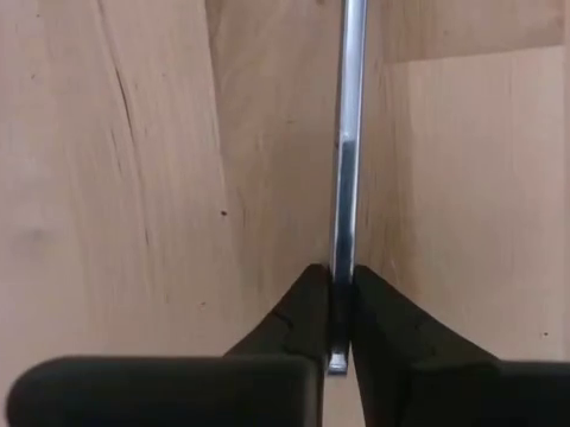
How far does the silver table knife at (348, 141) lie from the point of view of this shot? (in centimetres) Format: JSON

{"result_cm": 9.1}

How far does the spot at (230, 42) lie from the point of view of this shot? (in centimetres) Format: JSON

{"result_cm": 9.1}

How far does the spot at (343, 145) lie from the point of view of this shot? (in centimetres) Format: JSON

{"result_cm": 9.1}

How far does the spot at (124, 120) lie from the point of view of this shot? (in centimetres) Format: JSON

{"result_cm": 9.6}

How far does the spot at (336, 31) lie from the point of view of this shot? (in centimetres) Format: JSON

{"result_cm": 8.7}

